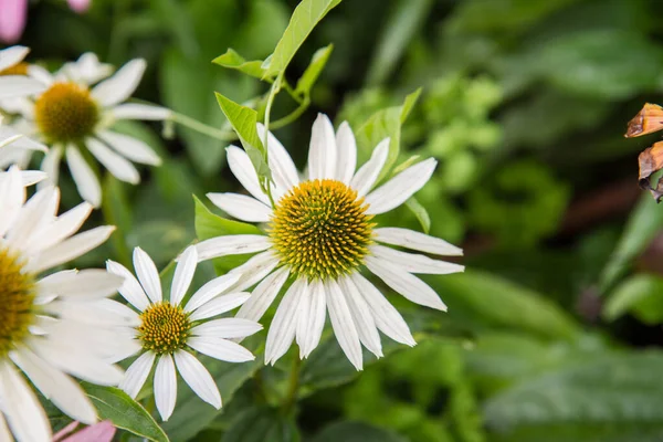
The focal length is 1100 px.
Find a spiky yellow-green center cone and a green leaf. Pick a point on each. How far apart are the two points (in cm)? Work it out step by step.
Spiky yellow-green center cone: pixel (322, 229), depth: about 35.4 cm
Green leaf: pixel (386, 129), depth: about 36.3 cm
Difference in the image plane: about 3.9 cm
Depth difference = 36.3 - 35.4 = 0.9 cm
Total distance = sqrt(difference in the image plane^2 + depth difference^2) = sqrt(3.9^2 + 0.9^2) = 4.0 cm
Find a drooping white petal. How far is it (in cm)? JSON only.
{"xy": [414, 261], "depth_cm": 33.9}
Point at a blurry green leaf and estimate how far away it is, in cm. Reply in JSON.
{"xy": [246, 132], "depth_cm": 31.5}
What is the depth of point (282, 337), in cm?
32.3
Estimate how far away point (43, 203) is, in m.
0.299
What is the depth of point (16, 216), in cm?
29.6
